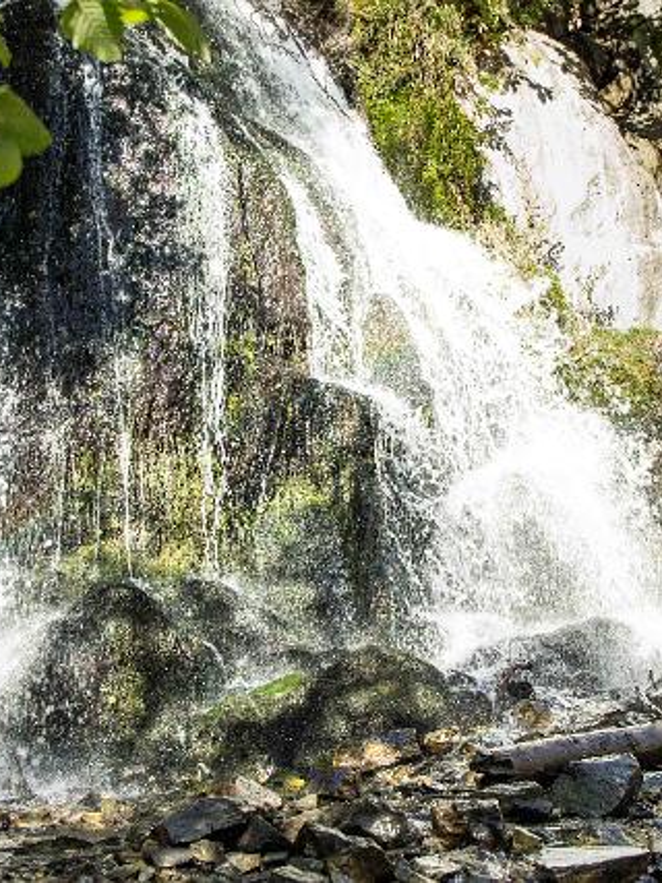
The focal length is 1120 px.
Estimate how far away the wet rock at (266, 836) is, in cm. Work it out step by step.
Edges: (236, 843), (290, 843)
Real span ≈ 21.0 cm
Span in the image = 290 - 236 = 54 px
Depth = focal length × real span / span in the image = 1120 × 21.0 / 54 = 435.6 cm
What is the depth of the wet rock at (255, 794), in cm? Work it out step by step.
Edges: (230, 783), (281, 806)
Real span ≈ 25.6 cm
Span in the image = √((281 - 230)² + (806 - 783)²) = 56 px
Depth = focal length × real span / span in the image = 1120 × 25.6 / 56 = 512.0 cm
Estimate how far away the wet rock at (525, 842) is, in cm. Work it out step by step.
Edges: (501, 839), (543, 840)
Real span ≈ 16.2 cm
Span in the image = √((543 - 501)² + (840 - 839)²) = 42 px
Depth = focal length × real span / span in the image = 1120 × 16.2 / 42 = 432.0 cm
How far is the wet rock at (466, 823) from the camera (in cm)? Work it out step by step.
Edges: (430, 818), (503, 822)
Real span ≈ 29.8 cm
Span in the image = √((503 - 430)² + (822 - 818)²) = 73 px
Depth = focal length × real span / span in the image = 1120 × 29.8 / 73 = 457.2 cm
